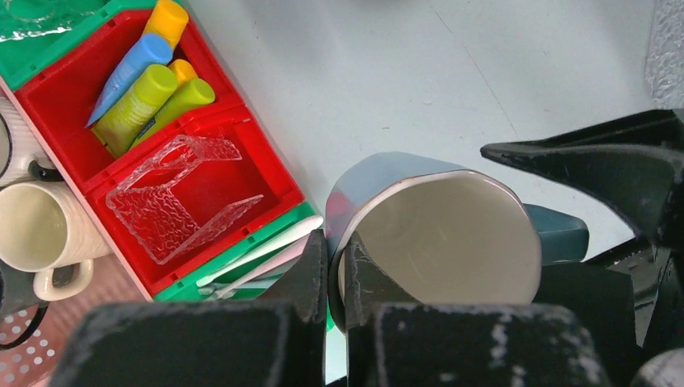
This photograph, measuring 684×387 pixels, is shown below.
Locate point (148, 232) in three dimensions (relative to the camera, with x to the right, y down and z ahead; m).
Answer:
(-0.209, 0.041, 0.368)

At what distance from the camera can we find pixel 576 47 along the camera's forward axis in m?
0.368

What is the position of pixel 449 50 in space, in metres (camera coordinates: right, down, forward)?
(0.115, -0.157, 0.377)

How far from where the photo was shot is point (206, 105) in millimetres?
339

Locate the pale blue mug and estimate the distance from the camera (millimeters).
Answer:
[448, 242], 162 millimeters

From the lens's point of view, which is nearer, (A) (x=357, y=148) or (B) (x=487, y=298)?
(B) (x=487, y=298)

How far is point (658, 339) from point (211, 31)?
0.443 metres

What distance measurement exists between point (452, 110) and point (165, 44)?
0.975 feet

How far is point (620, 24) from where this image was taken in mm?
363

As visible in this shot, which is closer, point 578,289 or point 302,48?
point 578,289

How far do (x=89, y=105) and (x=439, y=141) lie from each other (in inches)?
15.48

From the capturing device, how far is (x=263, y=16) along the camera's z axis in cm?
38.7

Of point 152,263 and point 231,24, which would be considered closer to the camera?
point 152,263

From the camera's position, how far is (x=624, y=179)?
10.3 cm

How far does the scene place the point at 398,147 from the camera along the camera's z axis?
1.289ft

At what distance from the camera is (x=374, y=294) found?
0.259ft

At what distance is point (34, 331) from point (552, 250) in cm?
53.1

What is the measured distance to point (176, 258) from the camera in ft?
1.195
